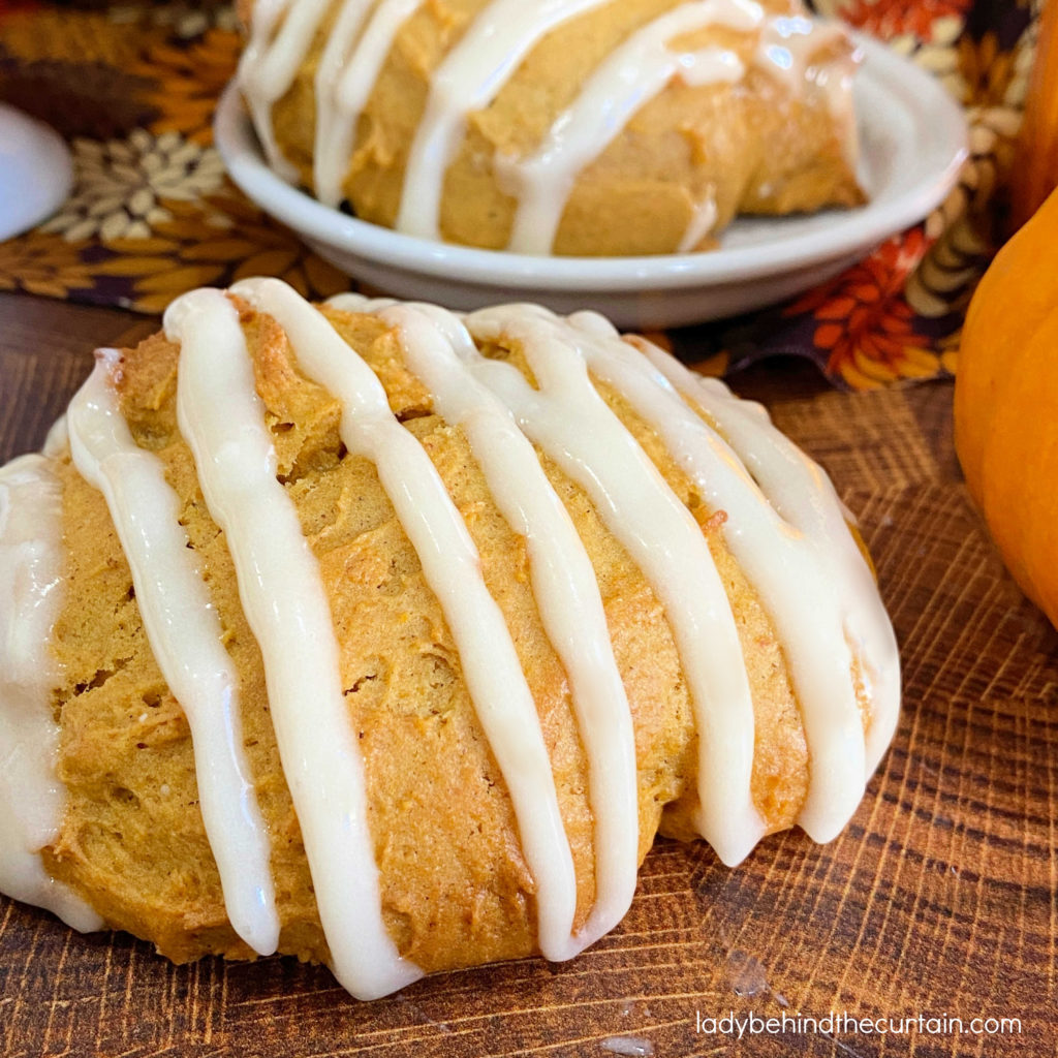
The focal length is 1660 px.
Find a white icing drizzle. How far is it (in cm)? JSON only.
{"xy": [285, 633], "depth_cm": 14.8}
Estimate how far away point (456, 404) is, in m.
0.163
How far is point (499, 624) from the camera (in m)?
0.150
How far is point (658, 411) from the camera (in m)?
0.165
